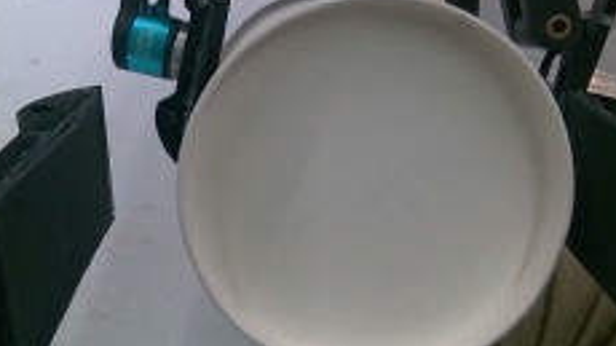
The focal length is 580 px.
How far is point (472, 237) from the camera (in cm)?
8.0
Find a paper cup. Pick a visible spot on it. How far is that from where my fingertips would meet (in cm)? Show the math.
Where the fingertips would meet: pixel (325, 153), depth ≈ 11.4 cm
Paper cup: pixel (376, 189), depth ≈ 7.9 cm
Ahead = object depth − fingertip depth = 7.9 − 11.4 = -3.5 cm
Right of the fingertips ≈ 0.4 cm
Down from the fingertips ≈ 0.3 cm
Straight-line distance = √(ahead² + right² + down²) = √((-3.5)² + 0.4² + 0.3²) = 3.5 cm
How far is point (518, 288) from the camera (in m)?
0.08
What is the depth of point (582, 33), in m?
0.13
